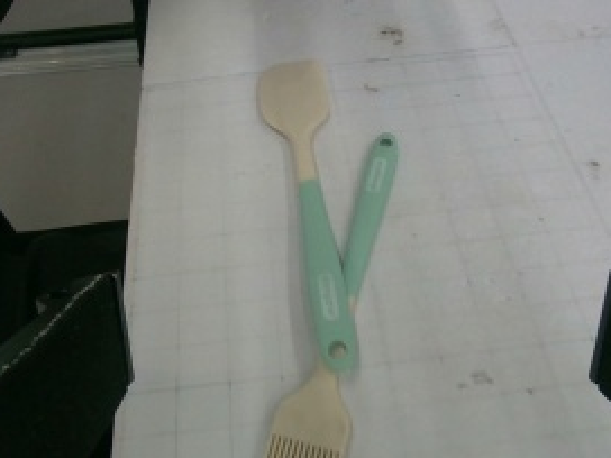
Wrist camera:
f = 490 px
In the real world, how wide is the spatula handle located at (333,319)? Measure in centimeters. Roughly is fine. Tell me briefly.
Looks like 2 centimeters.
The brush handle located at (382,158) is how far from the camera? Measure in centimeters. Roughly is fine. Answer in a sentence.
It's roughly 27 centimeters from the lens.
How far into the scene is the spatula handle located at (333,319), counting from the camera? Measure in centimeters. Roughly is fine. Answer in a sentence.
It's roughly 22 centimeters from the lens.
